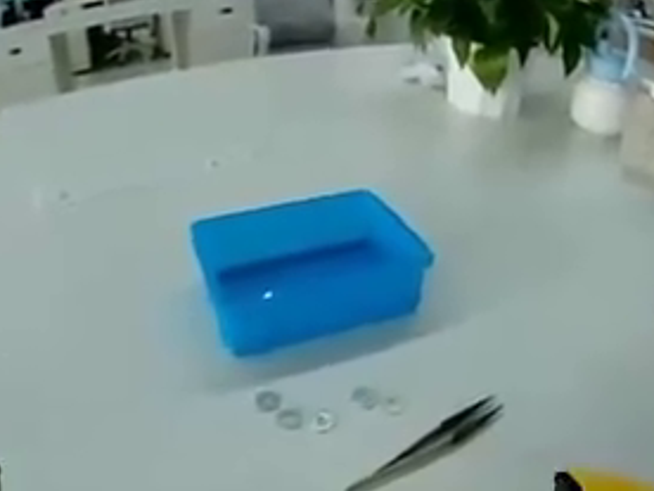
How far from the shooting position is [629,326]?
15.10 inches

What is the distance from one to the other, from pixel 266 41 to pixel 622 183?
6.112ft

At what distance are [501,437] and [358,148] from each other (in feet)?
1.53

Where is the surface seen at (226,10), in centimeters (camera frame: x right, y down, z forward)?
(-53.6, -129.3, 250.8)

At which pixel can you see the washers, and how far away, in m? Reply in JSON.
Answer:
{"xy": [323, 418], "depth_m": 0.318}

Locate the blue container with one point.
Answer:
(309, 269)

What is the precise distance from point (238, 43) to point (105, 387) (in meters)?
2.59

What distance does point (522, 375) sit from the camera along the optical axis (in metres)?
0.34

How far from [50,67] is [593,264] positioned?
8.384 ft

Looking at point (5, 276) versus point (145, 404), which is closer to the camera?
point (145, 404)

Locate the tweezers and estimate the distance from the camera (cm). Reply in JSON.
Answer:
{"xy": [427, 447], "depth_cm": 29.9}

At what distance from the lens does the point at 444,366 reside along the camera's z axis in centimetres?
35.7

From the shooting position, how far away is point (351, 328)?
1.277ft

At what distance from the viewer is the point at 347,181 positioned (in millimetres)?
598

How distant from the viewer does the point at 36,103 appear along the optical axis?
922 mm

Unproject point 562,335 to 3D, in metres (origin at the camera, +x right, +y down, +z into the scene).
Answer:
(0.195, 0.075, 0.378)

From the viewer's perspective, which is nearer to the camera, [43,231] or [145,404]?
[145,404]

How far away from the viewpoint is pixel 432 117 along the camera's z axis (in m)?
0.79

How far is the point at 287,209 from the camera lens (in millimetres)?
443

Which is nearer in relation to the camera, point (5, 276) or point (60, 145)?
point (5, 276)
